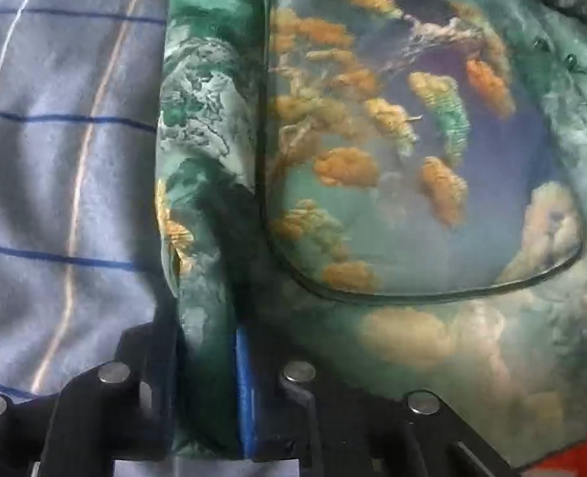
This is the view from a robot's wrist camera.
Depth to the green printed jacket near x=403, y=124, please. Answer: Approximately 12.7 centimetres
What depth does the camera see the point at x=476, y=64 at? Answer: Approximately 15.0 centimetres
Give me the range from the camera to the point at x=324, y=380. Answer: Approximately 8.1 centimetres
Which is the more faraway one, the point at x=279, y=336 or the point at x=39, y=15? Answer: The point at x=39, y=15
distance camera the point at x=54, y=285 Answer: Approximately 10.8 centimetres
